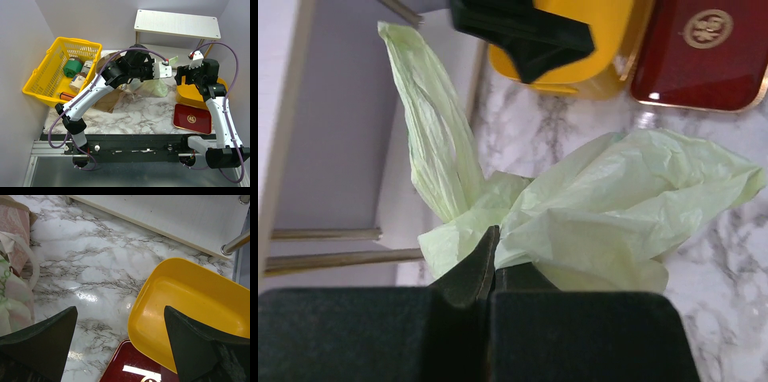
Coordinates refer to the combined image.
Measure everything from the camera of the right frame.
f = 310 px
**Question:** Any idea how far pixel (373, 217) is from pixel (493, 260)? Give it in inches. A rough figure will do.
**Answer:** Best guess: 26 in.

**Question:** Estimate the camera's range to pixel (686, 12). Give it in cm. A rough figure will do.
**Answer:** 45 cm from the camera.

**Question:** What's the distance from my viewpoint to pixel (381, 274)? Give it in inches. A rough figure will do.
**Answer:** I'd say 28 in.

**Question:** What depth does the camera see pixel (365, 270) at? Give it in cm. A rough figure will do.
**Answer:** That's 66 cm.

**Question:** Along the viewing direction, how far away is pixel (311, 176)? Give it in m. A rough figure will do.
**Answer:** That's 0.56 m.

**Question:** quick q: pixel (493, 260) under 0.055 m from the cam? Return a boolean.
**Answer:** False

